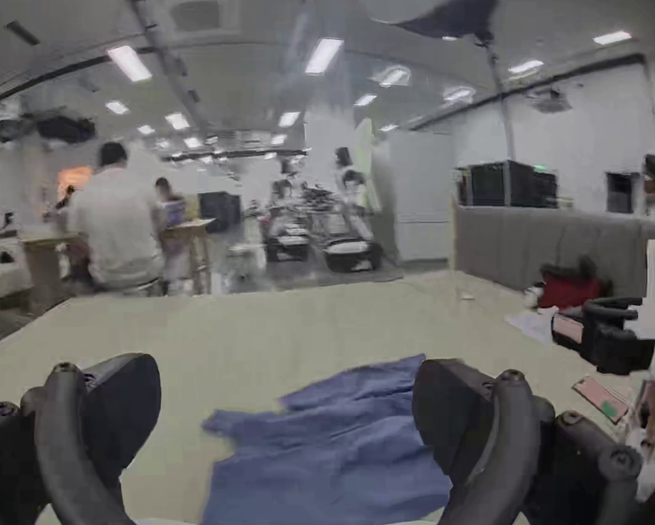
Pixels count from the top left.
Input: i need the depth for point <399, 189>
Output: It's roughly 3.24 m from the lens.
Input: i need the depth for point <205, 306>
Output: It's roughly 0.92 m from the lens.
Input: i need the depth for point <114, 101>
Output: It's roughly 4.57 m from the lens.
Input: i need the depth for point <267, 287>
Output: It's roughly 2.72 m from the lens.
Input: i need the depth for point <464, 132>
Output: It's roughly 6.77 m from the lens.
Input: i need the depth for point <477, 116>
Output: It's roughly 6.11 m from the lens.
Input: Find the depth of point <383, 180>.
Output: Point <383, 180> sits about 3.58 m away.
